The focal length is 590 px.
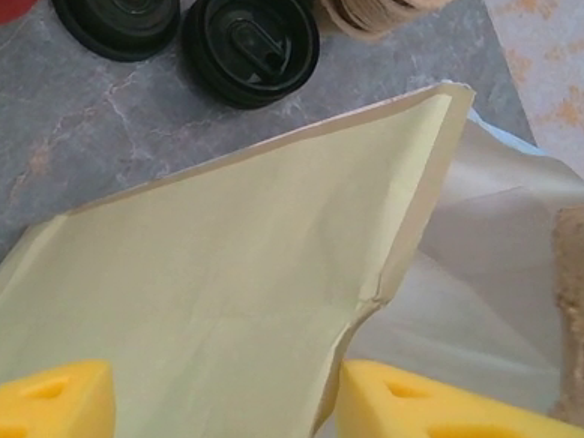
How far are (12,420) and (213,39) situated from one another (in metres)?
0.344

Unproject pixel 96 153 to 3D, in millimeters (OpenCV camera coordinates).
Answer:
(-118, -39, 346)

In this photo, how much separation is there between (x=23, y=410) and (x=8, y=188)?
269 mm

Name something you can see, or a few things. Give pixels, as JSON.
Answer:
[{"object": "bag wall", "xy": [195, 318]}]

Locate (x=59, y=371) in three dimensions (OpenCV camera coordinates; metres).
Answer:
(-0.033, 0.022, 0.083)

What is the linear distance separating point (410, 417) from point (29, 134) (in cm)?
30.2

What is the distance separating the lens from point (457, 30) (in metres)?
0.638

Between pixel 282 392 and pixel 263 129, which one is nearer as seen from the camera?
pixel 282 392

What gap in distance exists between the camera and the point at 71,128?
0.336m

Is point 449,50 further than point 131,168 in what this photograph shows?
Yes

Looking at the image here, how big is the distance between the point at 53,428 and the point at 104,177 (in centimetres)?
29.7

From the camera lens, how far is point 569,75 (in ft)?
2.357

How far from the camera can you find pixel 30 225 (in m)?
0.306

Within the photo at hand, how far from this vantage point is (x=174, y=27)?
1.250ft

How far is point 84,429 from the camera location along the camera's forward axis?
0.076 meters

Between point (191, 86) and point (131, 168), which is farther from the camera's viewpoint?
point (191, 86)

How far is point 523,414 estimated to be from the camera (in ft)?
0.257

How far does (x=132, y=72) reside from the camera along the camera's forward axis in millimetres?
368
